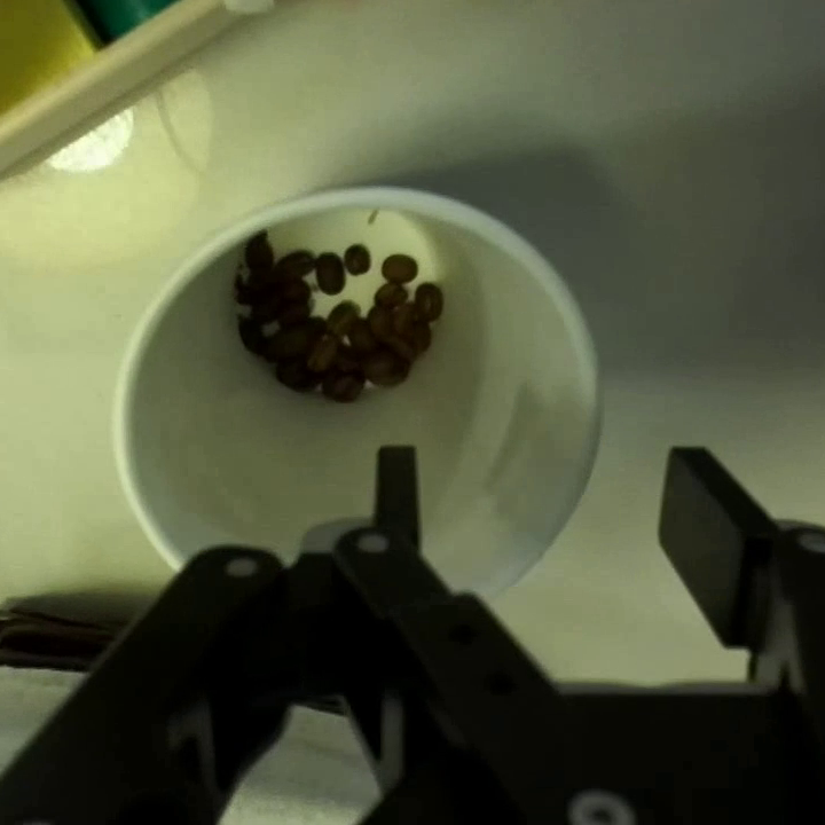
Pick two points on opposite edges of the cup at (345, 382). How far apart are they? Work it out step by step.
Physical size ≈ 8.9 cm
Edges: (124, 363), (602, 406)
Size in pixels = √((602 − 124)² + (406 − 363)²) = 480 px
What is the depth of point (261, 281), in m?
0.240
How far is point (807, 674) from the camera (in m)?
0.090
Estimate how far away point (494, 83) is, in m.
0.238
